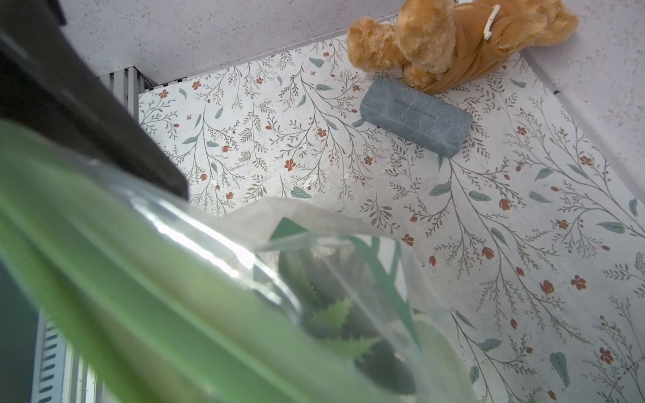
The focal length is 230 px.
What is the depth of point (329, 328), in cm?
6.4
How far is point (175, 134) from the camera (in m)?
0.401
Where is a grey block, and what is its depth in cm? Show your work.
Pixel: (414, 121)
Endpoints: (365, 93), (466, 139)
Size in the image = √((466 − 365)² + (139 − 93)²) = 111 px
Actual size ≈ 16.4 cm
Distance = focal length × actual size ÷ size in the image = 230 × 16.4 ÷ 111 = 34.0 cm
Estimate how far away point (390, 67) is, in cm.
36.2
